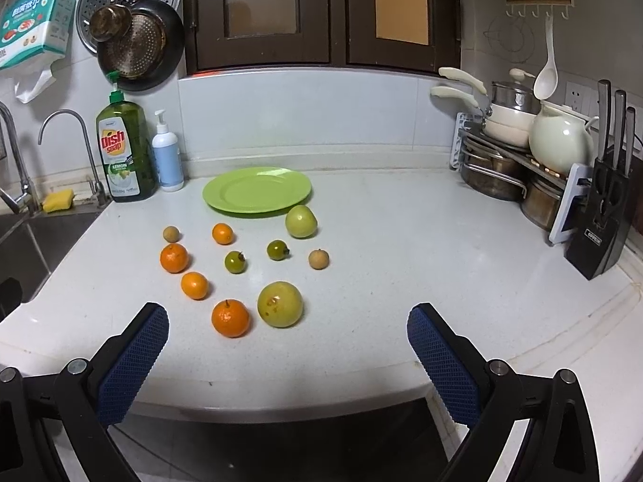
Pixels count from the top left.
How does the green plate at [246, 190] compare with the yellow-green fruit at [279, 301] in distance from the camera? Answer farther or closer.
farther
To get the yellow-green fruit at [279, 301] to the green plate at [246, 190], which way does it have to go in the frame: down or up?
up
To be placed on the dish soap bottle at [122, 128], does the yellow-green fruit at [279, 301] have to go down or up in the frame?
up
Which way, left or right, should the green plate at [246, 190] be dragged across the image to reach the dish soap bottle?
left
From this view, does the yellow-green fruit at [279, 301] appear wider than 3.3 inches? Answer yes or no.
no
